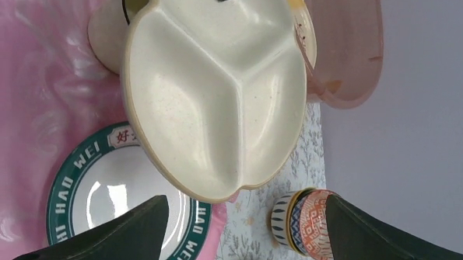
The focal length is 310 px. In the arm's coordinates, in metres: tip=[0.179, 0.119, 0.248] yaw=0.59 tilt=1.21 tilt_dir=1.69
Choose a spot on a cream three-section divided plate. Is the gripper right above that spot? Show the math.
Cream three-section divided plate: pixel (213, 71)
Going straight down, the gripper lands at: (68, 200)
Gap right in the picture ~ 0.056 m
Gap up in the picture ~ 0.109 m
Picture right, in the arm's axes = (cos(yaw), sin(yaw)) = (cos(0.59), sin(0.59)) = (0.831, 0.556)
Picture up, in the arm's axes = (-sin(yaw), cos(yaw)) = (-0.556, 0.831)
Move = gap right * picture right + gap up * picture up = 0.056 * (0.831, 0.556) + 0.109 * (-0.556, 0.831) = (-0.014, 0.122) m
New position = tip + move = (0.179, 0.119) + (-0.014, 0.122) = (0.165, 0.241) m
Length of the move = sqrt((-0.014)**2 + 0.122**2) = 0.123 m
Lined up (within 0.02 m)? 0.123 >= 0.02, so no
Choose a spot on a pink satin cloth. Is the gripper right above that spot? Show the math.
Pink satin cloth: pixel (59, 96)
Going straight down, the gripper lands at: (68, 200)
Gap right in the picture ~ -0.014 m
Gap up in the picture ~ 0.100 m
Picture right, in the arm's axes = (cos(yaw), sin(yaw)) = (cos(0.59), sin(0.59)) = (0.831, 0.556)
Picture up, in the arm's axes = (-sin(yaw), cos(yaw)) = (-0.556, 0.831)
Move = gap right * picture right + gap up * picture up = -0.014 * (0.831, 0.556) + 0.100 * (-0.556, 0.831) = (-0.067, 0.075) m
New position = tip + move = (0.179, 0.119) + (-0.067, 0.075) = (0.112, 0.194) m
Length of the move = sqrt((-0.067)**2 + 0.075**2) = 0.101 m
Lined up (within 0.02 m)? 0.101 >= 0.02, so no
